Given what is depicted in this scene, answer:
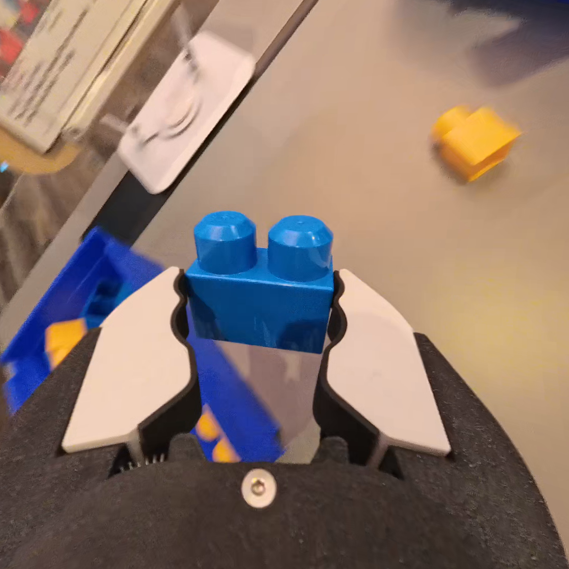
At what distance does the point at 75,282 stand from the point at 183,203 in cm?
17.1

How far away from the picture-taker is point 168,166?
0.416 m

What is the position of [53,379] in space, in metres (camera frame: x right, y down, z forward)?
(-0.059, 0.024, 0.067)

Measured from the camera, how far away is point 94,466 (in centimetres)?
5.2

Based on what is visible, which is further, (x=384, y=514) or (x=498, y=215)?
(x=498, y=215)

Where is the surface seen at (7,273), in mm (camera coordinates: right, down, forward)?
(-2071, -76, 1960)

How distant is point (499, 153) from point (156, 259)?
15.40 inches

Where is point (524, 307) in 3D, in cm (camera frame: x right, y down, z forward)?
(18.4, 1.8, 23.9)

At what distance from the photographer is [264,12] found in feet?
1.319

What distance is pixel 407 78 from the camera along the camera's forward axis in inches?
12.15

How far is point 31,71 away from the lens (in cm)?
25.2

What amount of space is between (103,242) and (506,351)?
0.402m

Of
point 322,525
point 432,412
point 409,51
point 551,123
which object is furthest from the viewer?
point 409,51

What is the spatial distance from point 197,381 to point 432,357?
0.066m

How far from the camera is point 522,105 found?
0.872ft

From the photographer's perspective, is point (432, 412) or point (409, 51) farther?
point (409, 51)

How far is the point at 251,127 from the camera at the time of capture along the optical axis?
14.72 inches

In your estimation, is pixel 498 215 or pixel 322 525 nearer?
pixel 322 525

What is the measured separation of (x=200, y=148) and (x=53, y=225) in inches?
80.40

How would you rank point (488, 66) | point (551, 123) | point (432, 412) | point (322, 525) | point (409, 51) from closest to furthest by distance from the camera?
point (322, 525) < point (432, 412) < point (551, 123) < point (488, 66) < point (409, 51)

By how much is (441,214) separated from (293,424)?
0.797 ft

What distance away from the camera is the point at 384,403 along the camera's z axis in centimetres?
7.0

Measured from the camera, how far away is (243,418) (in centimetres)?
23.9
